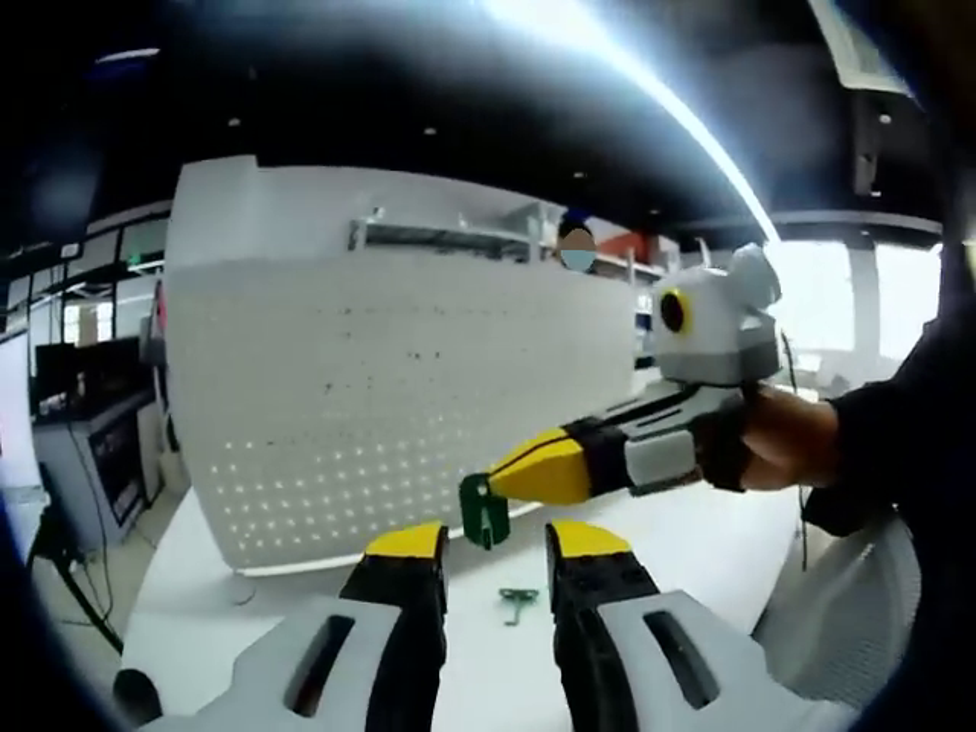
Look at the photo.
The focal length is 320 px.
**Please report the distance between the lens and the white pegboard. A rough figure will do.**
~310 millimeters

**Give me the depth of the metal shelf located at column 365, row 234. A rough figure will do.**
~1940 millimeters

